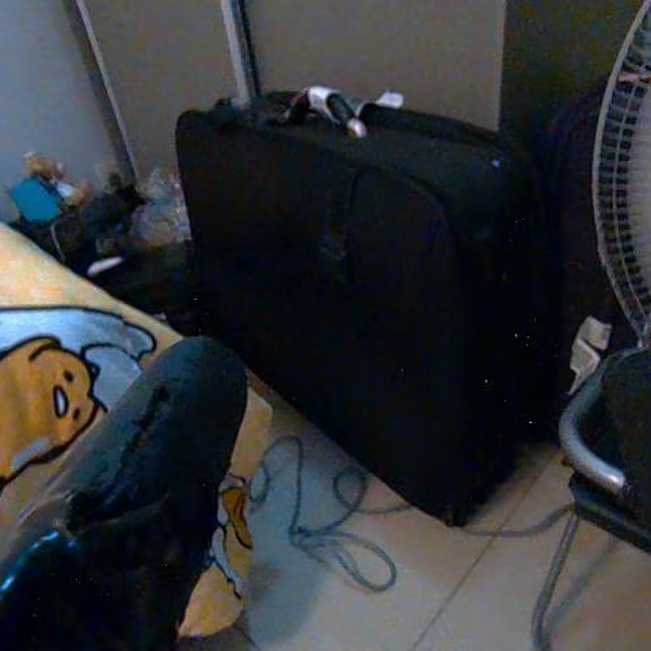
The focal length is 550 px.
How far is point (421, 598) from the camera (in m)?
0.779
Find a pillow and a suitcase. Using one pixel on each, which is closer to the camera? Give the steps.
Pillow: at (49, 351), depth: about 49.1 cm
Suitcase: at (375, 267), depth: about 66.8 cm
Comparison: 49.1 < 66.8
Closer to the camera: pillow
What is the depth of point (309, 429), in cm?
104.5
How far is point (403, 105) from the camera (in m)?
0.874
